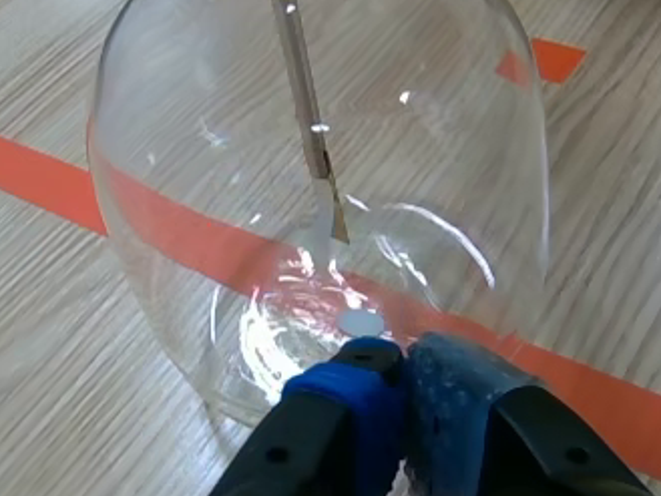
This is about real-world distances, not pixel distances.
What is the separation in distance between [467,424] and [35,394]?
142 millimetres

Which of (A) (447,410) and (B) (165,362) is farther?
(B) (165,362)

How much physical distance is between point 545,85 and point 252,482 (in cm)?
20.1

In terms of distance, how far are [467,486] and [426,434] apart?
13 mm

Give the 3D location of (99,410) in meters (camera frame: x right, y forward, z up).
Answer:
(-0.059, 0.200, -0.042)

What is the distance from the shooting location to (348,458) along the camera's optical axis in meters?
0.103

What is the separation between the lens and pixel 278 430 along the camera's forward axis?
3.82 inches

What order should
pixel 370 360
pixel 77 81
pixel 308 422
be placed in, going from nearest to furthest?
1. pixel 308 422
2. pixel 370 360
3. pixel 77 81

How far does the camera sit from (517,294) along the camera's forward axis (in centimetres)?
20.0

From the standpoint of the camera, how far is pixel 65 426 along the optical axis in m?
0.199

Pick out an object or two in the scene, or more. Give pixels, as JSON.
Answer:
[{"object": "flask", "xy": [318, 143]}]

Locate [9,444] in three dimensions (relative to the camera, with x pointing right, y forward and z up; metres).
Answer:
(-0.082, 0.198, -0.050)

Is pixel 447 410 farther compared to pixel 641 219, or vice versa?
pixel 641 219

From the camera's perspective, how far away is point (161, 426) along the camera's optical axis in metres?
0.193

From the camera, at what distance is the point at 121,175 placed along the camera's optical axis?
5.77 inches

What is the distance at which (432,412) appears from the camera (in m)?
0.115

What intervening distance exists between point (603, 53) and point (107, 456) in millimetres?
195

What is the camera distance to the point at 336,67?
0.436ft
